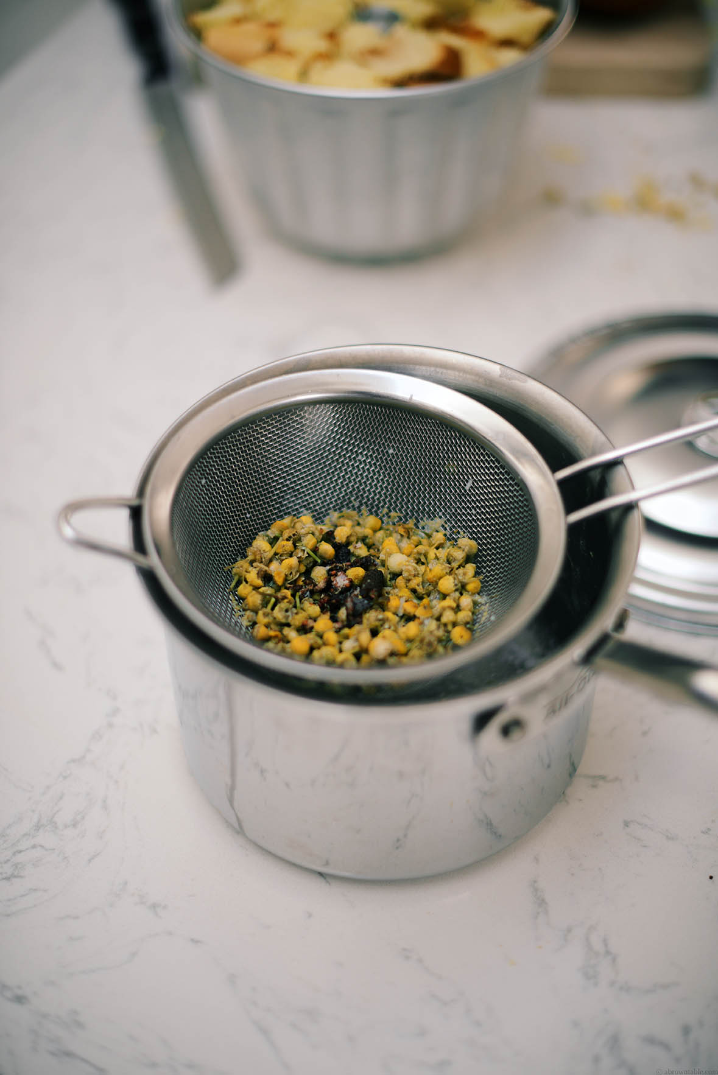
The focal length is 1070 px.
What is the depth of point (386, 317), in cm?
56.2
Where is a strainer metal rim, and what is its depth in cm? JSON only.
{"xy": [354, 390], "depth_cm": 37.4}
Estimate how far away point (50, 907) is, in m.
0.36
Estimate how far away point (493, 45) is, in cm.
51.6
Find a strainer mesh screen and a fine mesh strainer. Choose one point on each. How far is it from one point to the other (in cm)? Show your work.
Strainer mesh screen: pixel (358, 481), depth ≈ 40.6 cm
Fine mesh strainer: pixel (344, 472), depth ≈ 40.3 cm
Difference across the image ≈ 0.6 cm
Depth difference = 40.6 - 40.3 = 0.3 cm
Total distance = √(difference across the image² + depth difference²) = √(0.6² + 0.3²) = 0.7 cm
